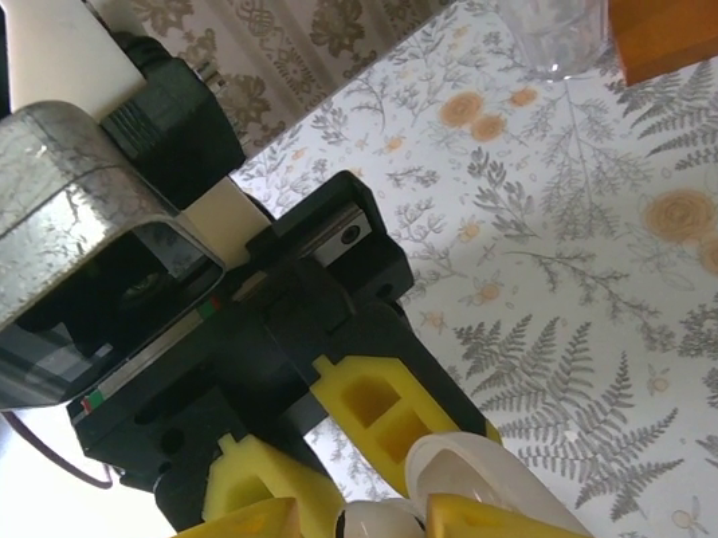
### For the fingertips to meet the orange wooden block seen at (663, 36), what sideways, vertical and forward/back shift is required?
right 22.8 cm / up 10.1 cm / forward 36.6 cm

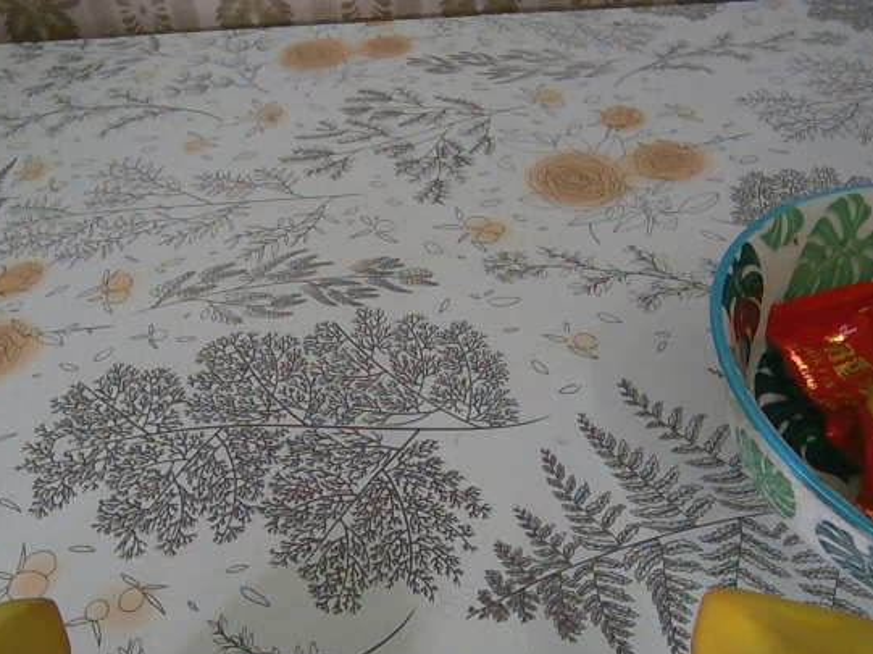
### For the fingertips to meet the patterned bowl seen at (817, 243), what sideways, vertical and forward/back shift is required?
right 11.8 cm / up 3.6 cm / forward 9.6 cm

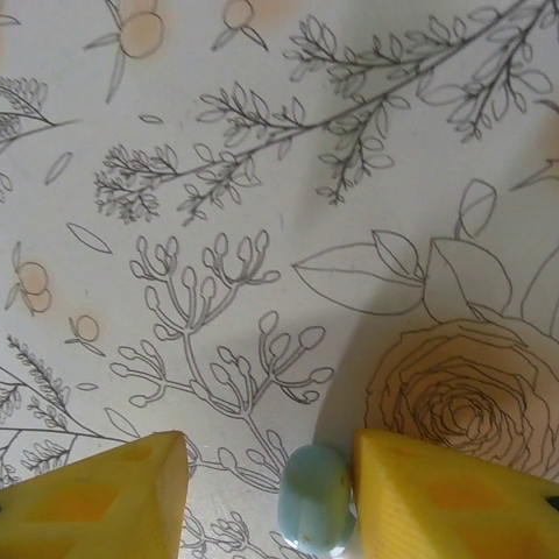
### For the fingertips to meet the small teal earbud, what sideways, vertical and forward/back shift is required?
right 1.0 cm / down 1.3 cm / back 0.6 cm

